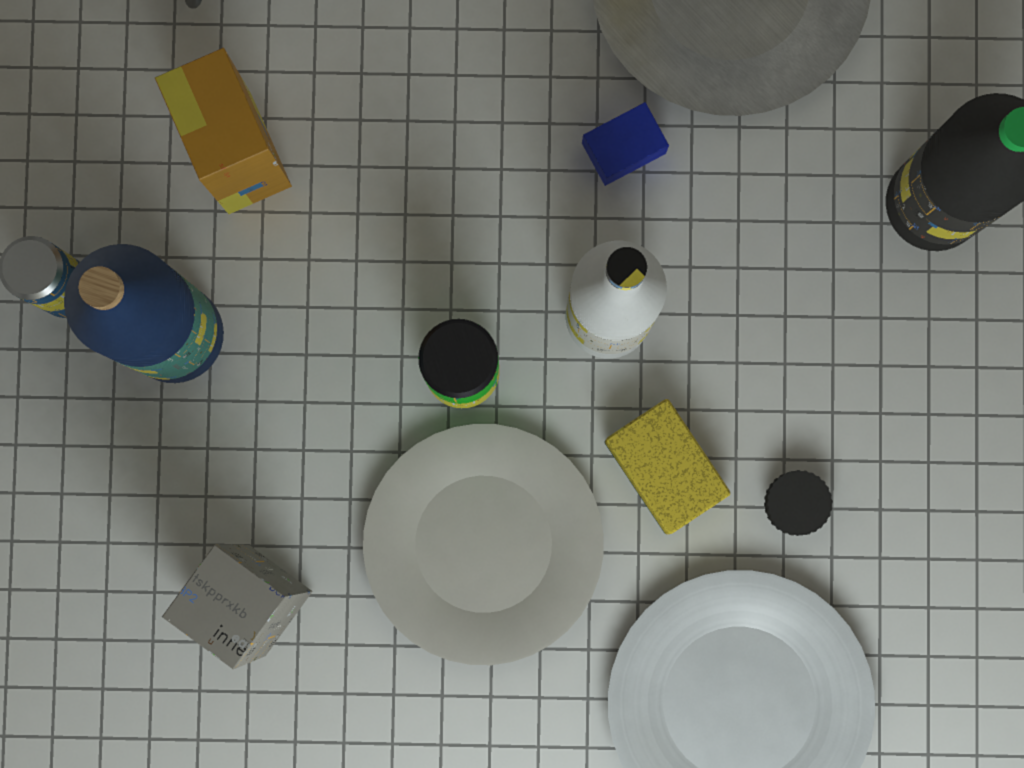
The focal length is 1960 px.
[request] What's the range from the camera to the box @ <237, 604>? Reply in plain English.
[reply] Maybe 1.52 m.
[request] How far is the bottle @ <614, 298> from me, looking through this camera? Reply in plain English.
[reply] 1.50 m or so.
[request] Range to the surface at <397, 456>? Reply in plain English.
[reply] Around 1.72 m.
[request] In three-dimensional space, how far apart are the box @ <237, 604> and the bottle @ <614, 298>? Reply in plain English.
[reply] 0.38 m or so.
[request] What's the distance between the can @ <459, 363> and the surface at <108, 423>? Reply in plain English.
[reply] 0.34 m
